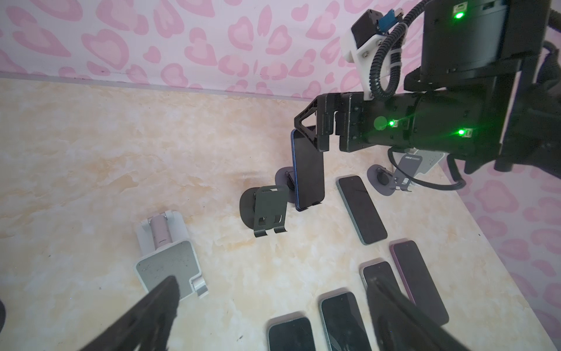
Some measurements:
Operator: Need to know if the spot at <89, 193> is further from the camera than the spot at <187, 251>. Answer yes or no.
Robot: yes
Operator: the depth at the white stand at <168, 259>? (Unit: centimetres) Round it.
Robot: roughly 24 centimetres
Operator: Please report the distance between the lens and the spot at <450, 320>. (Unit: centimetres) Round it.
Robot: roughly 39 centimetres
